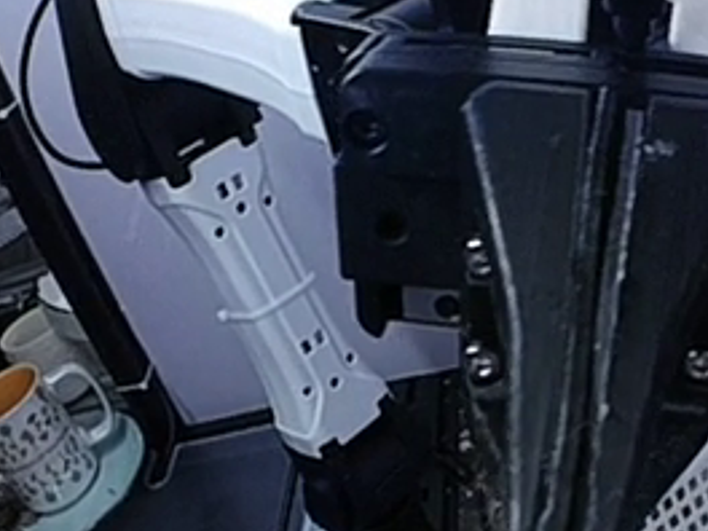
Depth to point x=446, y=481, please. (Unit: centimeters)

70.7 centimeters

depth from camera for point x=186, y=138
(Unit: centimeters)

48.8 centimeters

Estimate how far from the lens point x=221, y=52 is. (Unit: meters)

0.374 meters

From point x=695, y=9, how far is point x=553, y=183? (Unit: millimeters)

51 millimeters

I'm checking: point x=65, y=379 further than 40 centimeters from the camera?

Yes

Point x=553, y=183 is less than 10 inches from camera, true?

Yes

